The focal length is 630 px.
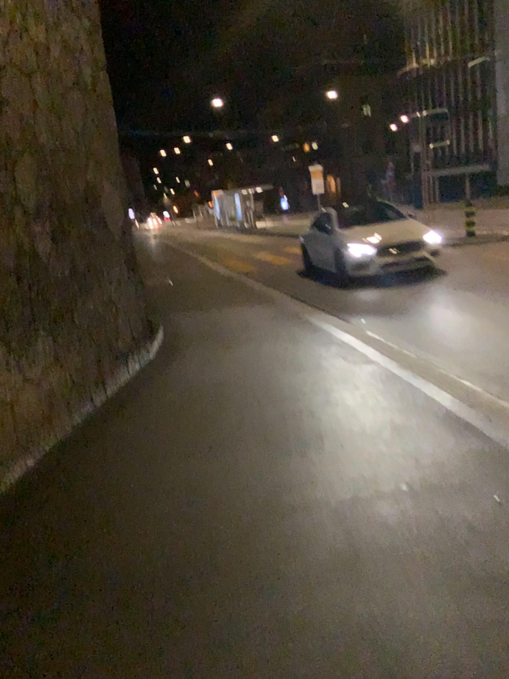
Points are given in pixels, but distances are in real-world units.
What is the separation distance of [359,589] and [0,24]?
4040 millimetres

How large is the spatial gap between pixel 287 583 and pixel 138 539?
2.76ft

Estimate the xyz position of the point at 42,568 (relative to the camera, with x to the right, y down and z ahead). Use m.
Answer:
(-0.97, 1.05, 2.88)

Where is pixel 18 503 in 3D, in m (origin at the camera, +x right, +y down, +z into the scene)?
(-1.34, 0.93, 3.58)

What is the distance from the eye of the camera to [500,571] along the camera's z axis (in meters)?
2.59

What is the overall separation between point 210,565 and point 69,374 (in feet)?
8.23

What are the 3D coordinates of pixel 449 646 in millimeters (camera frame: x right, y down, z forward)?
(663, 1044, 2176)

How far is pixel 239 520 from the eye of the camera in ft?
10.4

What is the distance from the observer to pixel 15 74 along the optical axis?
4.29 meters

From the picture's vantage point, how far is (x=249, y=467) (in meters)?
3.82

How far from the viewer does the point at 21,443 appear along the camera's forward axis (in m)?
3.95

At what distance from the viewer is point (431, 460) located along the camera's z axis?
3691 millimetres

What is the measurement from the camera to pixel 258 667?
2138 millimetres

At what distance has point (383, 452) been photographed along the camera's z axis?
12.7 feet

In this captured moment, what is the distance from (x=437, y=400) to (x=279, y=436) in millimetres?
1255

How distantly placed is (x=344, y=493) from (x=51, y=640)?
1623 mm

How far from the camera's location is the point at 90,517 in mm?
3341

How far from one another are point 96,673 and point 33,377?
2391mm
